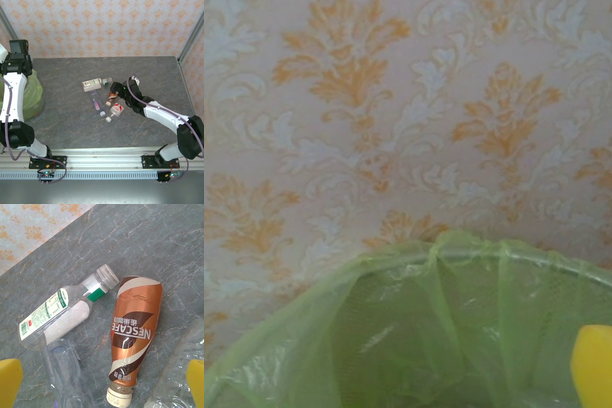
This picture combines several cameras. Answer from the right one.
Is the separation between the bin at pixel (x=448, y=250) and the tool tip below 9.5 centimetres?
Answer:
No
